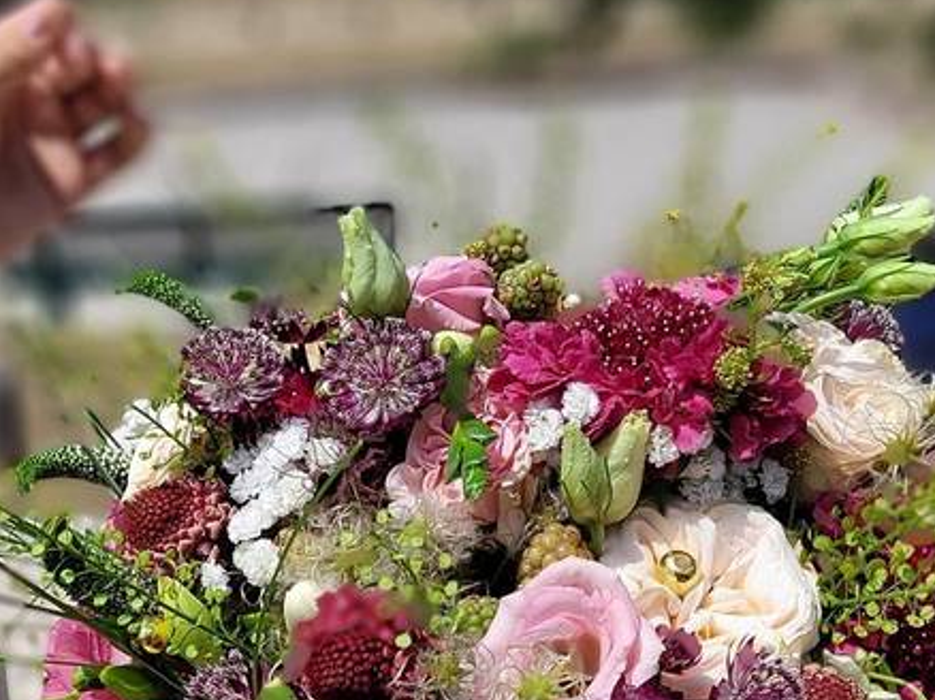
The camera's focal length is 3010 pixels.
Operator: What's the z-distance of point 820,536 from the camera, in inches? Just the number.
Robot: 36.0
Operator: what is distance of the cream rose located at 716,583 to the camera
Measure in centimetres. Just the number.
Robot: 89.0
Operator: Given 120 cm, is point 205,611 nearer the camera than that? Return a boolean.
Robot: true
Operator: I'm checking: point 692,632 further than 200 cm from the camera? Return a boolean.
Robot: false
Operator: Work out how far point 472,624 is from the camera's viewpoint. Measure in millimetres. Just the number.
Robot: 869
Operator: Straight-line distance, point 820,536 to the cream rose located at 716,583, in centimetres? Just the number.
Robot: 4.6
